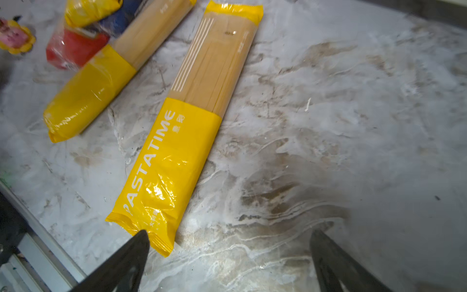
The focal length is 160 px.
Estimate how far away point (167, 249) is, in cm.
17.9
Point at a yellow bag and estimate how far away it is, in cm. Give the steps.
Position in the image: (83, 11)
Edge pixels: (64, 13), (111, 13)
Size in the image = 111 − 64 = 47 px
Real size ≈ 6.6 cm
Depth = focal length × real size ÷ size in the image = 160 × 6.6 ÷ 47 = 22.5 cm
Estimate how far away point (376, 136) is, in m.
0.179
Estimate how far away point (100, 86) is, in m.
0.231
